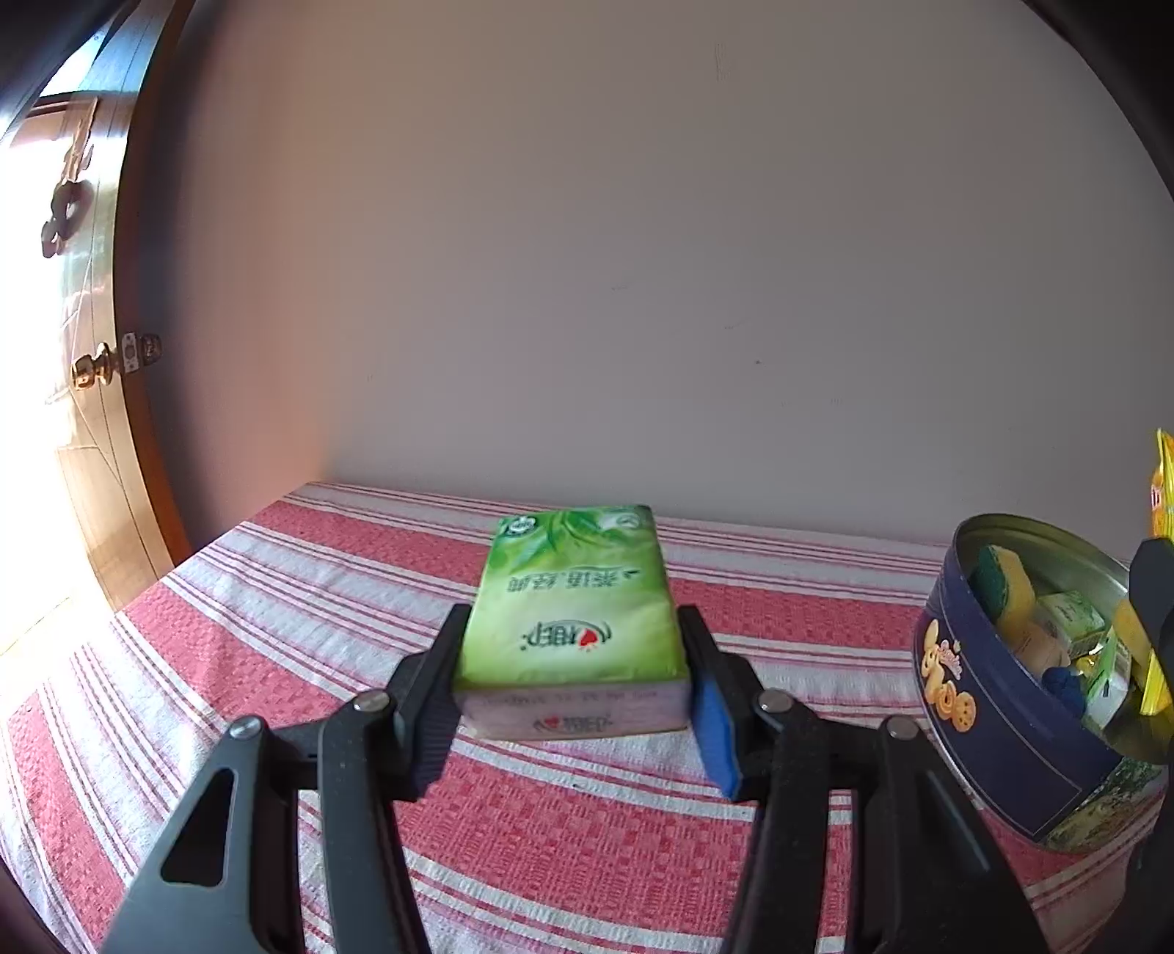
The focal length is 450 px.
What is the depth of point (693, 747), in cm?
17.5
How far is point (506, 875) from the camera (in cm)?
11.9
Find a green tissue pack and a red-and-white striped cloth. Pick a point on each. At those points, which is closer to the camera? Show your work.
Green tissue pack: pixel (577, 616), depth ≈ 10.2 cm
Red-and-white striped cloth: pixel (293, 587), depth ≈ 27.2 cm
Compare the depths: 10.2 < 27.2
Answer: green tissue pack
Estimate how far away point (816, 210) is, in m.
0.256
